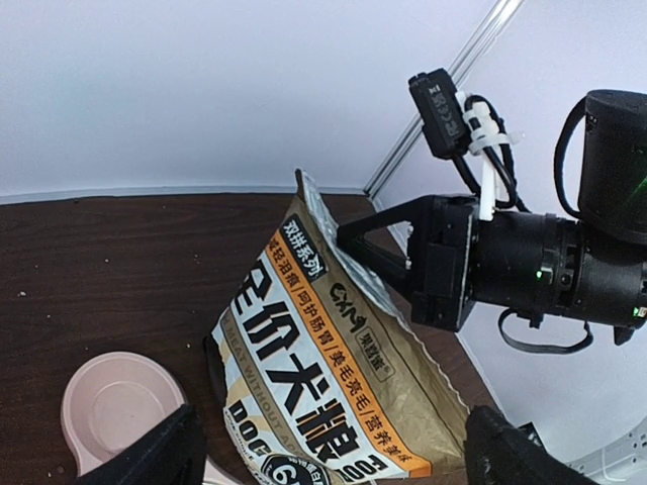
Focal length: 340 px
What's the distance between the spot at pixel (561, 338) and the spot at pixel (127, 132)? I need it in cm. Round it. 87 centimeters
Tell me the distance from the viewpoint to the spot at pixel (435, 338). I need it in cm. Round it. 65 centimeters
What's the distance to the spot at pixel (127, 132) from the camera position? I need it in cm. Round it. 46 centimeters
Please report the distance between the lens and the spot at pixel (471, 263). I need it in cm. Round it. 17 centimeters
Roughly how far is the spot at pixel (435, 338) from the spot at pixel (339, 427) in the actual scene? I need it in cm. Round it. 47 centimeters
